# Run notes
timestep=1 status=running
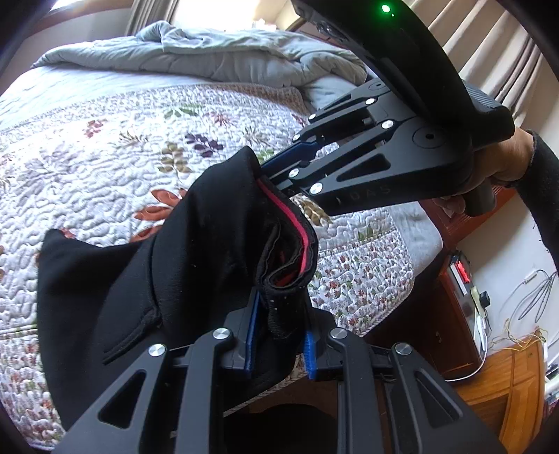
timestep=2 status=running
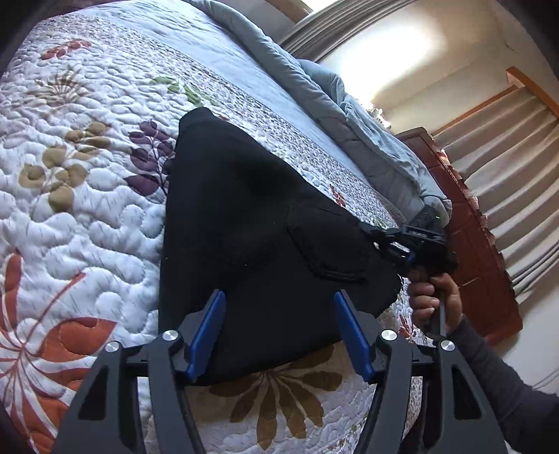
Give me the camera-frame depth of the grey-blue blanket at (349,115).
776 mm
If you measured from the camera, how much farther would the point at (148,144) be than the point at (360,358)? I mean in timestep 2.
79 mm
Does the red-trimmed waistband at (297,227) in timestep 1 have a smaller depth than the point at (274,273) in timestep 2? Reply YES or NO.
YES
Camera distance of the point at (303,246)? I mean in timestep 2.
186 mm
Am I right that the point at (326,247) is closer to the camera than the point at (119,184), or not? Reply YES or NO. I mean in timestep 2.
NO
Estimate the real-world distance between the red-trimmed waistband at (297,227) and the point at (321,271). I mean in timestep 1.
234 mm
